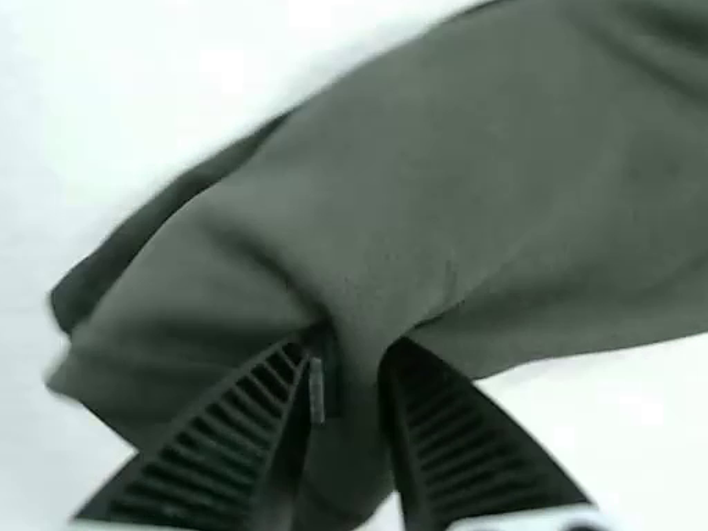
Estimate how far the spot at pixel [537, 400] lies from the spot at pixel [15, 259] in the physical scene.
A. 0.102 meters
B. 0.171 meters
B
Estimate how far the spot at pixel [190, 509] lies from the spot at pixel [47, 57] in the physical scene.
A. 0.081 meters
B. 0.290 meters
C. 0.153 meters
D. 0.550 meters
C
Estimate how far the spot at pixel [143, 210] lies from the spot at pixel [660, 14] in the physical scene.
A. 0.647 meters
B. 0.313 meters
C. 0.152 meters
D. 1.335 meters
C
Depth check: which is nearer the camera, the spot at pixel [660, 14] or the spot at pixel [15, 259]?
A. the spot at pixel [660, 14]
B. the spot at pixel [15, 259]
A
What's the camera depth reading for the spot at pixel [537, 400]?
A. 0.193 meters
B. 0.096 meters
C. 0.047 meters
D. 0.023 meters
A
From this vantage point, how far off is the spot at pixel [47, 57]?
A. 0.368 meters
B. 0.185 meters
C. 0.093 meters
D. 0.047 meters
B
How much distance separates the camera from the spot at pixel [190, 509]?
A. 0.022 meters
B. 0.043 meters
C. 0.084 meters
C
